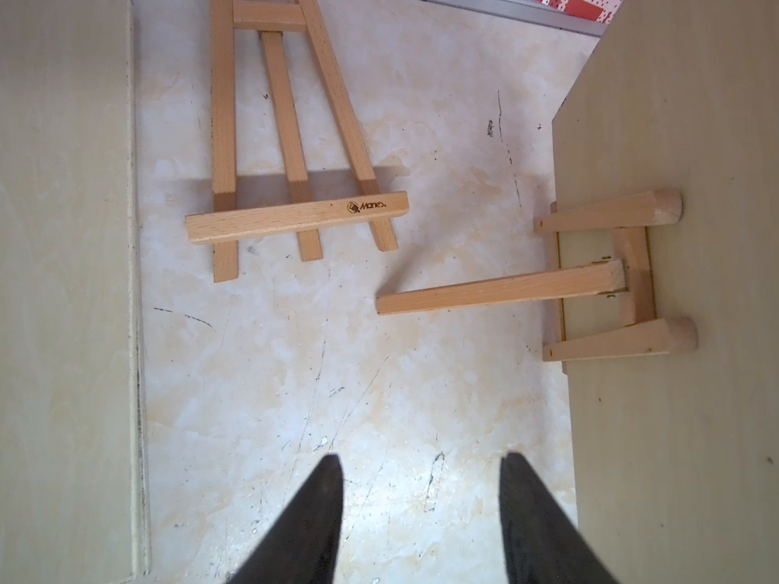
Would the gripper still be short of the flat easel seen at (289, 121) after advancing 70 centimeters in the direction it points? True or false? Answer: false
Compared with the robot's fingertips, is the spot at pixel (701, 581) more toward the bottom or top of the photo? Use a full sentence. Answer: The spot at pixel (701, 581) is closer to the bottom edge than the robot's fingertips.
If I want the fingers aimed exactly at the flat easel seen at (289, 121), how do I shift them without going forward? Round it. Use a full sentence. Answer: The sideways and vertical offset from the gripper's axis to the flat easel seen at (289, 121) is 13 centimeters left and 5 centimeters up.
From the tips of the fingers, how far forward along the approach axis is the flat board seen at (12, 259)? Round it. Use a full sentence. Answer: Moving straight along its axis, the tool tip reaches the level of the flat board seen at (12, 259) after 19 centimeters.
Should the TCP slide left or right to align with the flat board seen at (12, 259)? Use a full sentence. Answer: Aligning the TCP with the flat board seen at (12, 259) requires a shift to the left.
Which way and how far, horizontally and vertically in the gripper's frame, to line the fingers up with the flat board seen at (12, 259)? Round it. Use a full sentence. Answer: The in-plane displacement from the gripper axis to the flat board seen at (12, 259) amounts to 32 centimeters left and 3 centimeters down.
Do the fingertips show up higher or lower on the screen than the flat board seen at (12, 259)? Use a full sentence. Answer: In the picture, the fingertips appear lower than the flat board seen at (12, 259).
